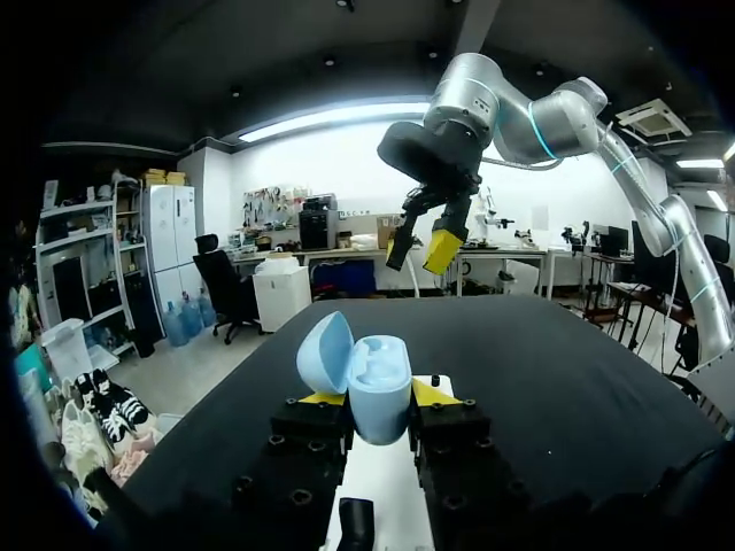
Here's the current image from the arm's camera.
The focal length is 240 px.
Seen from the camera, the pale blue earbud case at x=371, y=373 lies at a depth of 0.09 meters.
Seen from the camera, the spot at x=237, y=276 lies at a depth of 2.02 meters.
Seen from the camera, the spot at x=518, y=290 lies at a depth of 2.64 meters.
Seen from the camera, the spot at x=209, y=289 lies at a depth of 1.96 meters.
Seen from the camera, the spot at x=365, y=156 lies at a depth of 2.86 meters.
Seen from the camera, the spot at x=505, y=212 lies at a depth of 2.76 meters.
